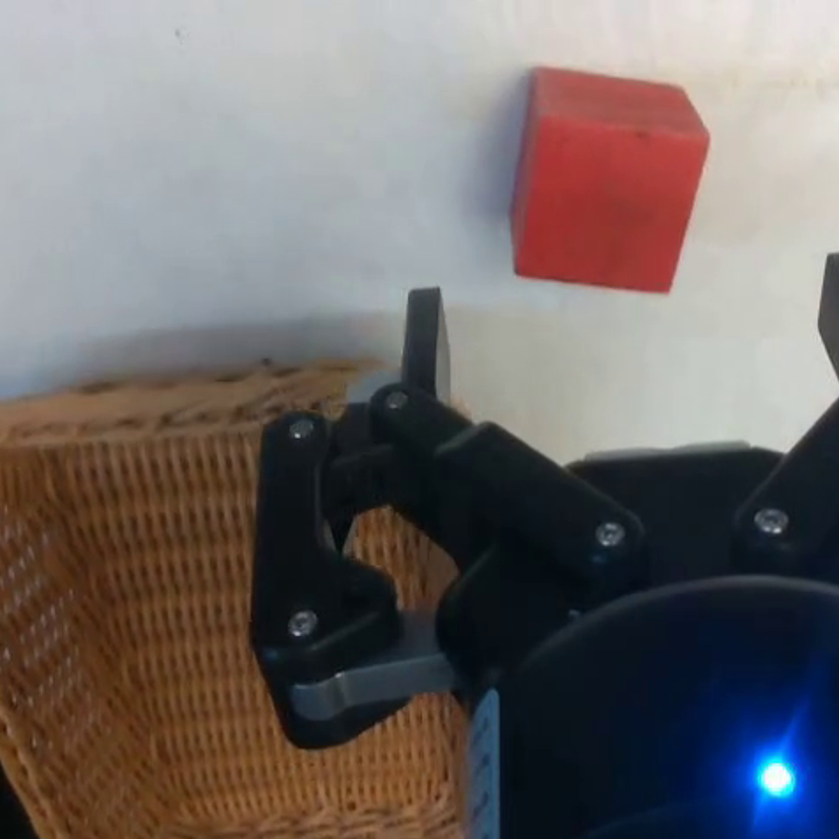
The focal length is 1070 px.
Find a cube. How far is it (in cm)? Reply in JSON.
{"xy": [608, 177], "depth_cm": 30.7}
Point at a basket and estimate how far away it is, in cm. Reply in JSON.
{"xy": [112, 585], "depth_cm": 44.1}
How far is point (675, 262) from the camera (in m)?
0.324
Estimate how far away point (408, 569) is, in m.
0.439
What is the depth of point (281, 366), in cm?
39.2
